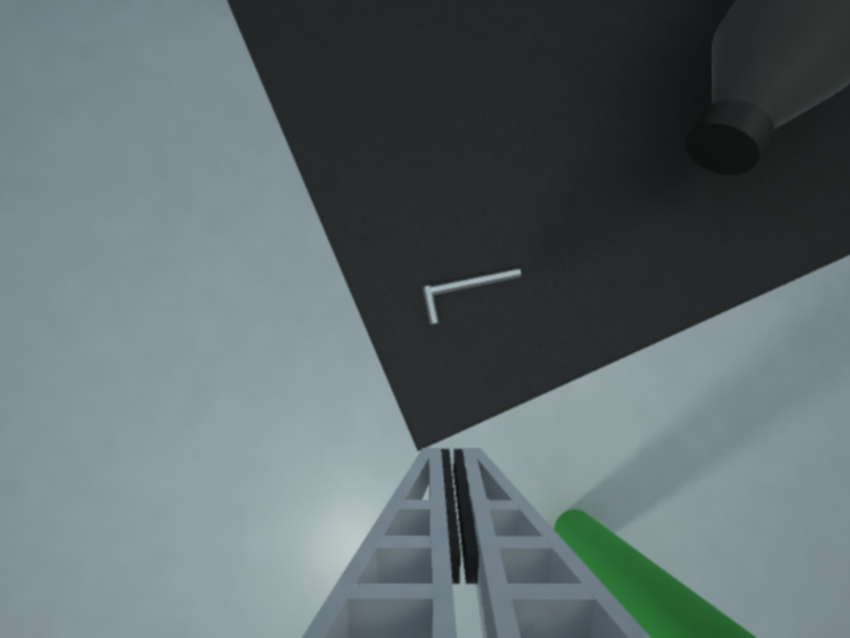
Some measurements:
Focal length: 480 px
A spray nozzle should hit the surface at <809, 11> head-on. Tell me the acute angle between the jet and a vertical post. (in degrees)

27 degrees

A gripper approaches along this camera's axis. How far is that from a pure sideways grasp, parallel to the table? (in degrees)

80 degrees

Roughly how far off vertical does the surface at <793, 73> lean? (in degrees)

62 degrees

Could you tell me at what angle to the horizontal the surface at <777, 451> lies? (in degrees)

0 degrees

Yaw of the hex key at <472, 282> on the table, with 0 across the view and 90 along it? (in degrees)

12 degrees

